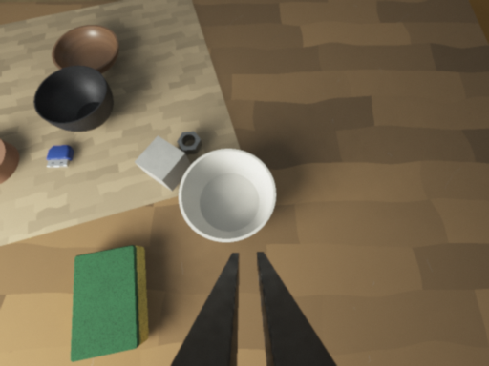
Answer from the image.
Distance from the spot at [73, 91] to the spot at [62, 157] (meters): 0.094
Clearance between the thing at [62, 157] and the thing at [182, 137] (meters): 0.133
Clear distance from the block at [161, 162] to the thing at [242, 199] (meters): 0.015
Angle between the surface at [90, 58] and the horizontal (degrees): 0
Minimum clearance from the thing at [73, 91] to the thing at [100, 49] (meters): 0.010
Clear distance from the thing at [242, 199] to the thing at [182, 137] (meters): 0.032
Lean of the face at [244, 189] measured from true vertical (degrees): 90
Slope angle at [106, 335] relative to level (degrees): 0
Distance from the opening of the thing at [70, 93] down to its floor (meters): 0.042
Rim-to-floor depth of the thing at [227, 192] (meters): 0.037
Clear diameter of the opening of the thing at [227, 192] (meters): 0.095
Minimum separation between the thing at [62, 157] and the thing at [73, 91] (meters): 0.019
